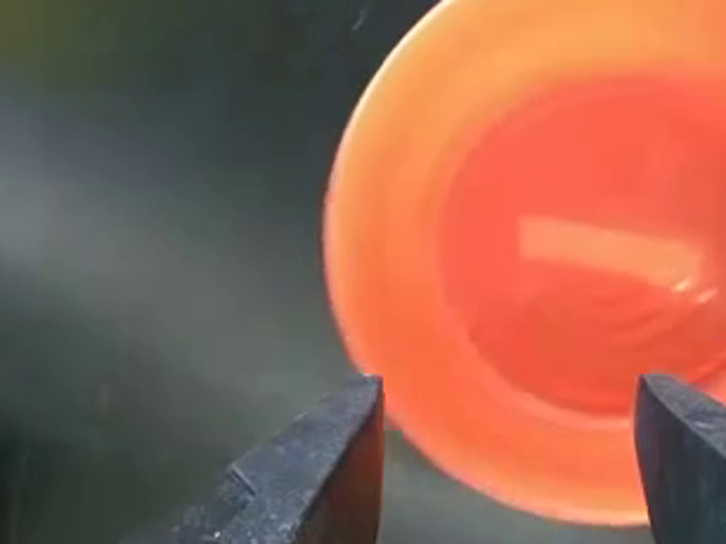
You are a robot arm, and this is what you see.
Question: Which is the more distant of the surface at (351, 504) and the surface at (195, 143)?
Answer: the surface at (195, 143)

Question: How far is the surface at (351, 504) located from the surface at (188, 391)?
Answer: 5.9 in

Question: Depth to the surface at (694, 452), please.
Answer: 3.2 in

